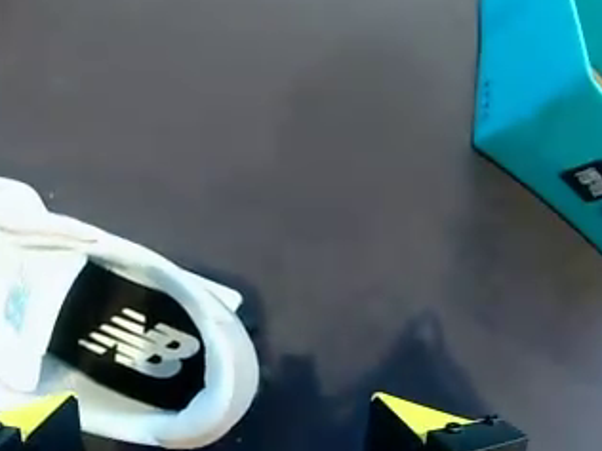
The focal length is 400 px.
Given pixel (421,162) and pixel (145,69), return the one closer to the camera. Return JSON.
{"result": "pixel (145,69)"}
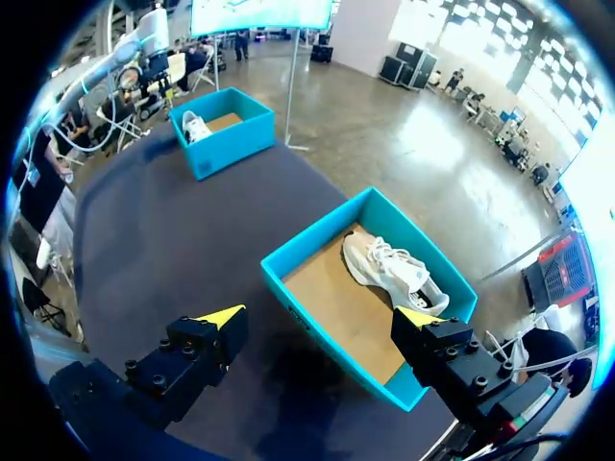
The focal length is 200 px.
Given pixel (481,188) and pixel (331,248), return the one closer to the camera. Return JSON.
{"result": "pixel (331,248)"}
